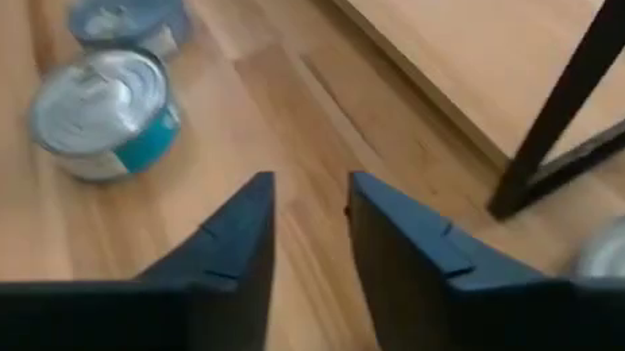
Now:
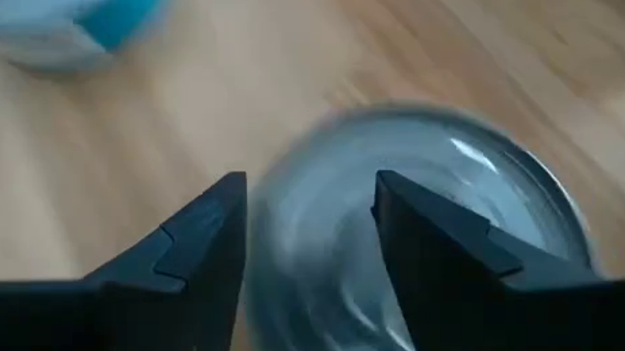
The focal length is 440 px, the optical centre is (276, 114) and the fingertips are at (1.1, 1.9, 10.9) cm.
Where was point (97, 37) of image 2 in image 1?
[125, 162]
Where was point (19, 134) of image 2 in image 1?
[63, 221]
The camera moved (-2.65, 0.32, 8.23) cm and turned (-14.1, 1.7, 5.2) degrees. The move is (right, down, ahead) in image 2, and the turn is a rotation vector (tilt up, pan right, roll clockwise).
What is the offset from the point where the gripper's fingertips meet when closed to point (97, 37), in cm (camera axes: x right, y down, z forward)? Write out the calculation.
Match in image 1: (125, 162)
Lens distortion: small
With the camera's turn undone = (125, 162) rotated by (14.1, -1.7, -5.2) degrees = (110, 68)
Shift in y = 68 - 37 = 31 px
Pixels from centre = 68 - 114 = -46 px
Depth = (focal length * move down - pixels from centre * move ahead) / shift = (440 * 0.32 - (-46) * 8.23) / 31 = (140.8 - (-378.58)) / 31 = 519.38 / 31 = 16.8 cm
Right of the camera = (x - centre x) * depth / focal length = (97 - 276) * 16.8 / 440 = -6.8 cm
Down from the camera = (y - centre y) * depth / focal length = (37 - 114) * 16.8 / 440 = -2.9 cm
Offset = (right, down, depth) - fingertips = (-6.8, -2.9, 16.8) - (1.1, 1.9, 10.9) = (-7.9, -4.8, 5.9) cm
Between the fingers? no
